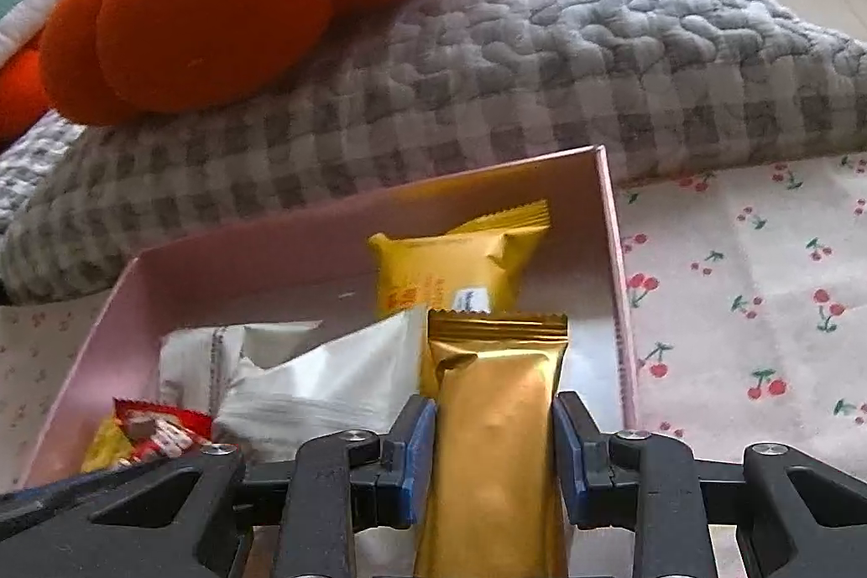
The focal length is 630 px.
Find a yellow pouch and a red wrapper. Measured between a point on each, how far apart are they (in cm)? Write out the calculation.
Yellow pouch: pixel (461, 258), depth ≈ 22.0 cm
Red wrapper: pixel (163, 430), depth ≈ 19.6 cm
Offset in the image plane ≈ 12.4 cm
Depth offset = 22.0 − 19.6 = 2.4 cm
Straight-line distance = √(offset in the image plane² + depth offset²) = √(12.4² + 2.4²) = 12.6 cm
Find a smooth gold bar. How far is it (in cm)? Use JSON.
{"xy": [494, 434], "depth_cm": 12.9}
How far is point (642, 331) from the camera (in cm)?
23.5
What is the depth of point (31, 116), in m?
0.569
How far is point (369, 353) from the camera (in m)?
0.186
